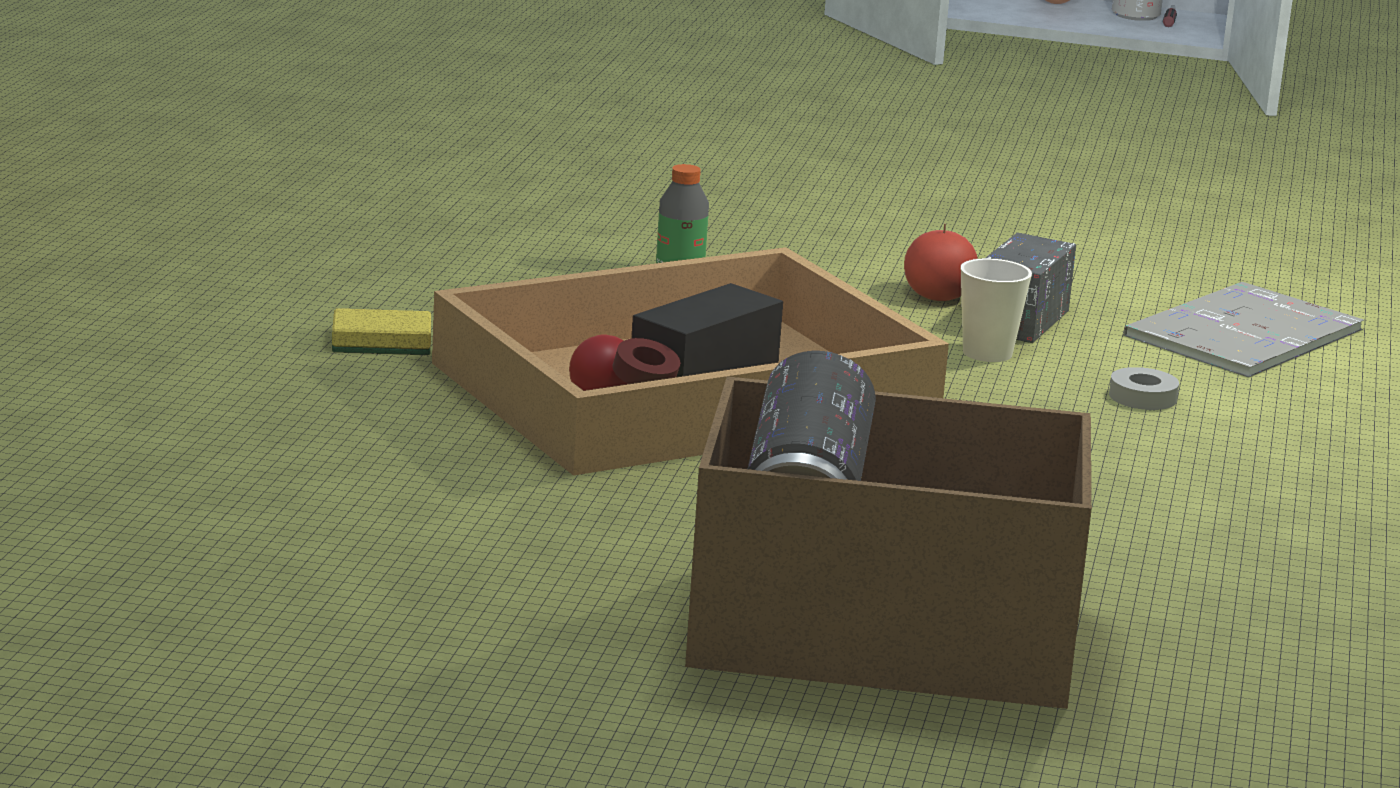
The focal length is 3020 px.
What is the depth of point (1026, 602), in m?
2.316
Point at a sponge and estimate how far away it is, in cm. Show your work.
Position in the image: (381, 331)
Edges: (332, 330), (430, 333)
Apparent span = √((430 - 332)² + (333 - 330)²) = 98 px
Real span ≈ 9.6 cm
Depth = focal length · real span / apparent span = 3020 · 9.6 / 98 = 295.8 cm
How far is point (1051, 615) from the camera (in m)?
2.318
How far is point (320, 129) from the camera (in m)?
3.663
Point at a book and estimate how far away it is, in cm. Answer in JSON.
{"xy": [1244, 328], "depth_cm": 316.4}
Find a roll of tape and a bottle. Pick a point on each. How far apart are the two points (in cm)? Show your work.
Roll of tape: pixel (1144, 388), depth ≈ 295.8 cm
Bottle: pixel (682, 217), depth ≈ 318.7 cm
Gap in the image plane ≈ 48.9 cm
Depth gap = 318.7 - 295.8 = 22.9 cm
Straight-line distance = √(gap in the image plane² + depth gap²) = √(48.9² + 22.9²) = 54.0 cm
